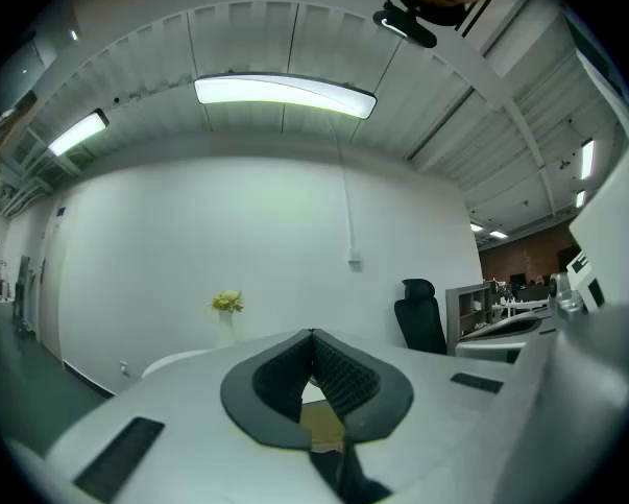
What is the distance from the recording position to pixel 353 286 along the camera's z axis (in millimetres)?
1072

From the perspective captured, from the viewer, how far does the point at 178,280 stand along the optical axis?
0.839 m

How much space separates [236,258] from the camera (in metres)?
0.963

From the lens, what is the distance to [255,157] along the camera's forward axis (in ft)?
3.977

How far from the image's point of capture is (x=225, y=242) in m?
0.974

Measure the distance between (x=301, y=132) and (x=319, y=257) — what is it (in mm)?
1346

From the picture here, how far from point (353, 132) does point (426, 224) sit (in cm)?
123.3

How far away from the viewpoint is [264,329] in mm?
882

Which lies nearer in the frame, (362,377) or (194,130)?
(362,377)

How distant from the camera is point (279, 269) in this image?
1001 mm

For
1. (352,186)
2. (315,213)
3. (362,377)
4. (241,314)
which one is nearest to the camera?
(362,377)

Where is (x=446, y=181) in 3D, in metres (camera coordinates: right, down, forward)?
(1.919, -1.034, 1.784)

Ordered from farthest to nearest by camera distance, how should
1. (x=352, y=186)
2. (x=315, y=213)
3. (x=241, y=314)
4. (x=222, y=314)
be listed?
(x=352, y=186) → (x=315, y=213) → (x=241, y=314) → (x=222, y=314)

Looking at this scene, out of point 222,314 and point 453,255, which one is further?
point 453,255

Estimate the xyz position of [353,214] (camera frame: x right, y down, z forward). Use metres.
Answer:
(0.312, -0.304, 1.236)

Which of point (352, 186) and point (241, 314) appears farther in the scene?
point (352, 186)

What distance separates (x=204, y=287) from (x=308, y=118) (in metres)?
1.720

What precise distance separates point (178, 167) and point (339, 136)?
5.316 feet

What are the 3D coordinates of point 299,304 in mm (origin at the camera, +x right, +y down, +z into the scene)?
(-93, 333, 968)

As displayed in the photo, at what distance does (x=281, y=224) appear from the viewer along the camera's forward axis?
3.566 feet

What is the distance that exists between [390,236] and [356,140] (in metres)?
1.161

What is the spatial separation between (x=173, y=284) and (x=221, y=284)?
35.6 cm

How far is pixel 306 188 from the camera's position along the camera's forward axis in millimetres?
1214
